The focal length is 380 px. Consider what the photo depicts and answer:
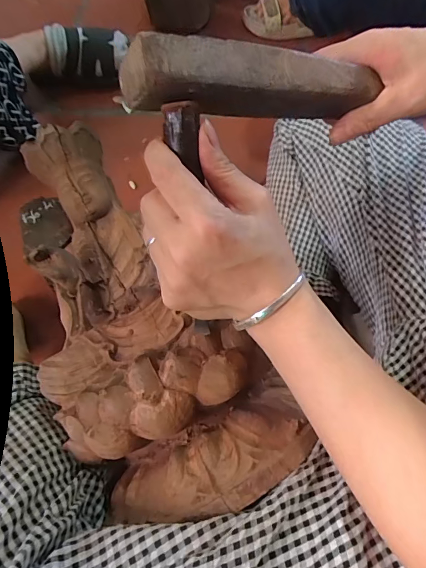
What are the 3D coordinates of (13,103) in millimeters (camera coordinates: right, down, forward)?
(-305, -276, 586)

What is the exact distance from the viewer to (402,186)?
404mm

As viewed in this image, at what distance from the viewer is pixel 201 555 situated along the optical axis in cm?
21.7

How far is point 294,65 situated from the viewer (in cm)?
24.7

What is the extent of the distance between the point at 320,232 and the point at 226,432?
0.299 meters

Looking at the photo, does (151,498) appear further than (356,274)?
No

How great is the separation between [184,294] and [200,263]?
0.087 feet

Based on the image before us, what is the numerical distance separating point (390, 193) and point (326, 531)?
322 millimetres

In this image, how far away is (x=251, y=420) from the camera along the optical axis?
0.940 ft

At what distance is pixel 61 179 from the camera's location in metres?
0.411

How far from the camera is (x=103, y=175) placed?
43.3 cm

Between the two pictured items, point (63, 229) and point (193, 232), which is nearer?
point (193, 232)

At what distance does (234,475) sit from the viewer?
0.254m

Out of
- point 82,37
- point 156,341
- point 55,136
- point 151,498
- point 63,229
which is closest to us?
point 151,498

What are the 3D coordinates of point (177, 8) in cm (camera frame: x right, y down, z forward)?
(-7.4, -57.8, 80.4)

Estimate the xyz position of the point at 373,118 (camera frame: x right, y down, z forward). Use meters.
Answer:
(0.121, -0.125, 0.290)

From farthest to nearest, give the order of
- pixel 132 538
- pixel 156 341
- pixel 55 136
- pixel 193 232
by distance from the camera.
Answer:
pixel 55 136
pixel 156 341
pixel 132 538
pixel 193 232

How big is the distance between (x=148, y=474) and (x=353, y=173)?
0.377 meters

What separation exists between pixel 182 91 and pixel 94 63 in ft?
2.038

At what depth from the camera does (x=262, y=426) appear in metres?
0.281

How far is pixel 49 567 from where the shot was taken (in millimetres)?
221

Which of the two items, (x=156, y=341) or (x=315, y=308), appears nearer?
(x=315, y=308)

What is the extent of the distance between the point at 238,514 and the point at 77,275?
0.801ft
